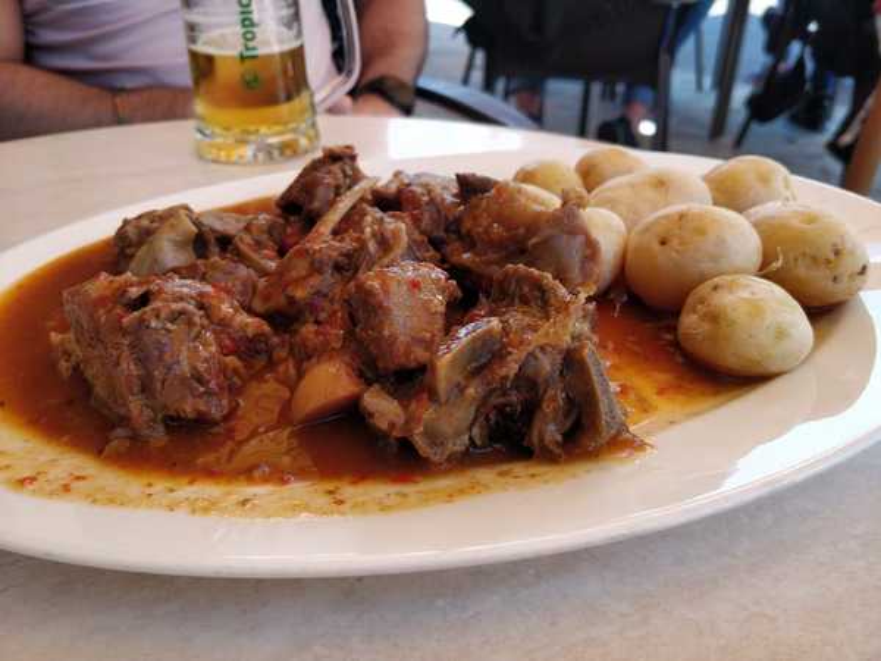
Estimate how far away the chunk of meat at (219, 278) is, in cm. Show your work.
Endpoints: (178, 269), (249, 307)
True size ≈ 3.1 cm
Size in pixels = √((249 − 178)² + (307 − 269)²) = 81 px
Focal length ≈ 780 px
Depth = focal length × true size / size in pixels = 780 × 3.1 / 81 = 29.9 cm
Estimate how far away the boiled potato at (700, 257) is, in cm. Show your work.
Endpoints: (623, 257), (762, 257)
True size ≈ 5.2 cm
Size in pixels = 762 − 623 = 139 px
Depth = focal length × true size / size in pixels = 780 × 5.2 / 139 = 29.2 cm
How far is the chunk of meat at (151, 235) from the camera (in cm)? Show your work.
Endpoints: (114, 248), (198, 231)
True size ≈ 3.6 cm
Size in pixels = √((198 − 114)² + (248 − 231)²) = 86 px
Depth = focal length × true size / size in pixels = 780 × 3.6 / 86 = 32.7 cm
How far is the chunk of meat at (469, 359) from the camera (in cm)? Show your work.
Endpoints: (429, 387), (500, 320)
True size ≈ 2.7 cm
Size in pixels = √((500 − 429)² + (387 − 320)²) = 98 px
Depth = focal length × true size / size in pixels = 780 × 2.7 / 98 = 21.5 cm
